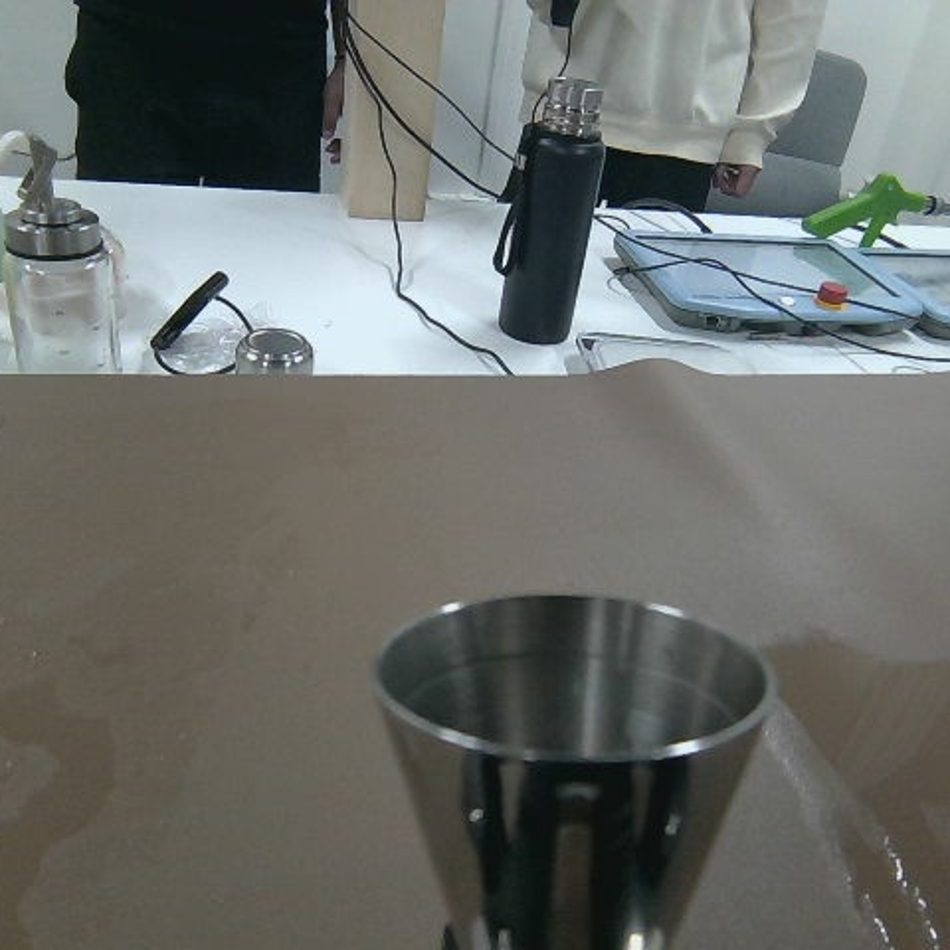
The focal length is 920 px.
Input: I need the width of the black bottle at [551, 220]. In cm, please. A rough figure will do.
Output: 7
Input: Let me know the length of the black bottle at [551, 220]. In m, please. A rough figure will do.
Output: 0.23
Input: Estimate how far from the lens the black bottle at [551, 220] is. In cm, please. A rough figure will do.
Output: 80
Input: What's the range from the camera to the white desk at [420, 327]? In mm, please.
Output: 862
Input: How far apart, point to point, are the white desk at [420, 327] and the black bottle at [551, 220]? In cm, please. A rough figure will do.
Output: 16
